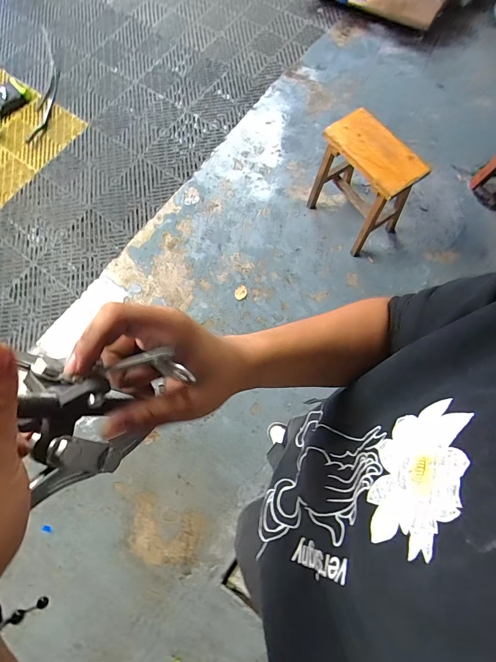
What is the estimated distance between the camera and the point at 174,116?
2.231 metres

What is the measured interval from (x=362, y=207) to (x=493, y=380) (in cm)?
168.8

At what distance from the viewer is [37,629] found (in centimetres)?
132.8

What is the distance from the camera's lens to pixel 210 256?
181.8 centimetres

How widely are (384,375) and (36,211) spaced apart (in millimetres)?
2242

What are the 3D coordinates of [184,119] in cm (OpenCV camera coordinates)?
(-39.6, -130.9, 221.8)

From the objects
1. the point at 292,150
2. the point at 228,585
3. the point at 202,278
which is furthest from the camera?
the point at 292,150

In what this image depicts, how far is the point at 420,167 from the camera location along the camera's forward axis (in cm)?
138.6

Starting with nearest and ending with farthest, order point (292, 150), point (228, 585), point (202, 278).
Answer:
point (228, 585) → point (202, 278) → point (292, 150)

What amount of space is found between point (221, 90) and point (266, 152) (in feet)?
1.960

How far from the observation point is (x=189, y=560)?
1.381 meters

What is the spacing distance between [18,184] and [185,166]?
98.1 cm

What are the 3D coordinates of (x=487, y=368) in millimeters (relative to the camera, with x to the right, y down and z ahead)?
(169, 26, 253)

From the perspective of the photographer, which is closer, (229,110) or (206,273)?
(206,273)

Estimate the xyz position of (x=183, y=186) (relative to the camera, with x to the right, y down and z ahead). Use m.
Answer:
(-0.362, -0.809, 2.011)

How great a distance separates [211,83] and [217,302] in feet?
5.015

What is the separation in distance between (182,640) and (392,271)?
5.759 ft

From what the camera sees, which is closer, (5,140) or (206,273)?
(206,273)

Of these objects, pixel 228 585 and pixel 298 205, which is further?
pixel 298 205

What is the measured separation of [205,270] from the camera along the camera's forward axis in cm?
180.1

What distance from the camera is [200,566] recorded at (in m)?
1.369

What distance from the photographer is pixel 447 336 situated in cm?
29.5

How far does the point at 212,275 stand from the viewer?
1781mm
